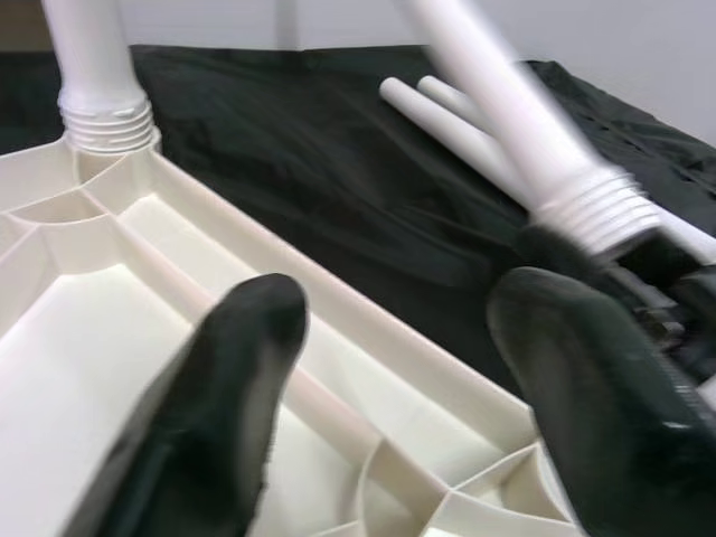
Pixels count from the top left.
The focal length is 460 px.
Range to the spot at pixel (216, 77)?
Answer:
18.6 inches
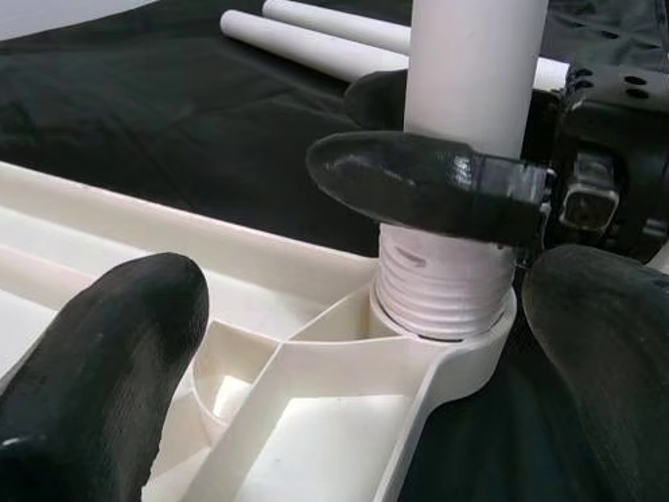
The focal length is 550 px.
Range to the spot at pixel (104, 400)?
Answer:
2.5 inches
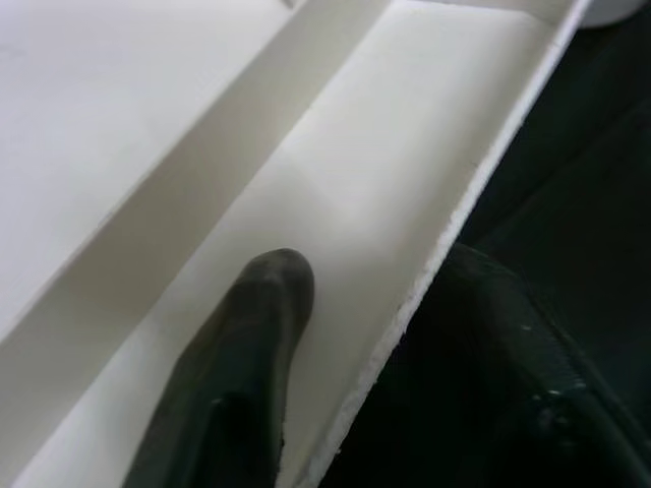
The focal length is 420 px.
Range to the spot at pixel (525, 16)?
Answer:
5.4 inches
